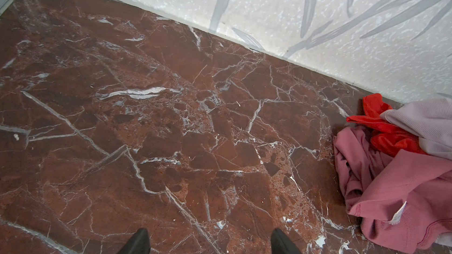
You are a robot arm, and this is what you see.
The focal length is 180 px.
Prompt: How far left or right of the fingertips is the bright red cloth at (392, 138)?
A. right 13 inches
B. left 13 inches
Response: A. right 13 inches

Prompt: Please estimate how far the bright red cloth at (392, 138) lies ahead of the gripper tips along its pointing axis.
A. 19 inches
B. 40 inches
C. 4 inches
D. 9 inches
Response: D. 9 inches

